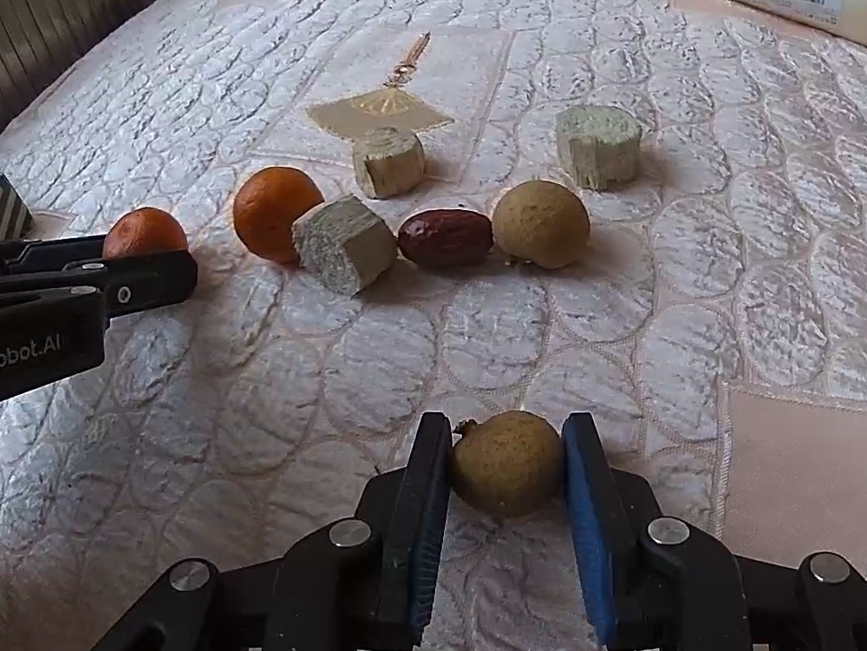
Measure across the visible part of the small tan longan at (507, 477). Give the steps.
Actual size: about 2.3 cm
Endpoints: (507, 411), (507, 517)
Apparent size = 517 - 411 = 106 px
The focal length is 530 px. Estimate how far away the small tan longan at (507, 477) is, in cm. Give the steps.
Depth = focal length * actual size / apparent size = 530 * 2.3 / 106 = 11.5 cm
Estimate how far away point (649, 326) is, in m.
0.150
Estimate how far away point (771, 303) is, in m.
0.150
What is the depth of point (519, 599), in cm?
10.7
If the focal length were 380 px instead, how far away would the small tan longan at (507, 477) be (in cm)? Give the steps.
Depth = focal length * actual size / apparent size = 380 * 2.3 / 106 = 8.2 cm
